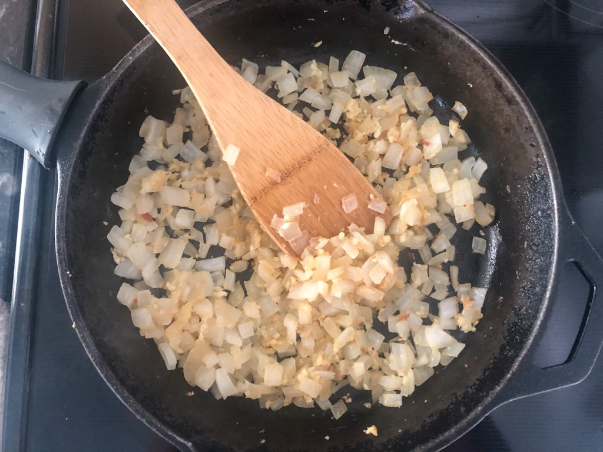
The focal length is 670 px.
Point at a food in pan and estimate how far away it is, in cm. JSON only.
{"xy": [334, 276], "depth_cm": 33.5}
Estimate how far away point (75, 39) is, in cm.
36.9
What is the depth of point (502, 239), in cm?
37.1
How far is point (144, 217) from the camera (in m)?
0.36
